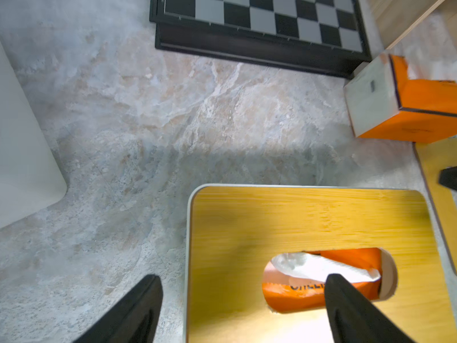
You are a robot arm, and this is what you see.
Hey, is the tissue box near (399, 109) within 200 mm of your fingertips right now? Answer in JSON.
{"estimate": false}
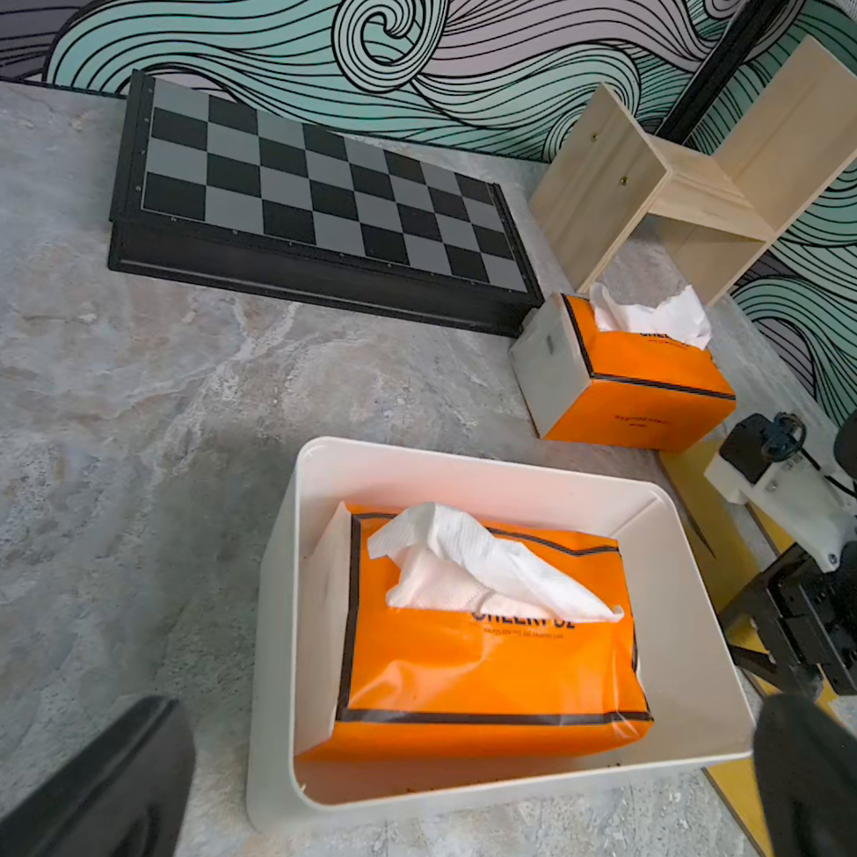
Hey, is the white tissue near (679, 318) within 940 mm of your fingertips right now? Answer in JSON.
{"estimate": true}
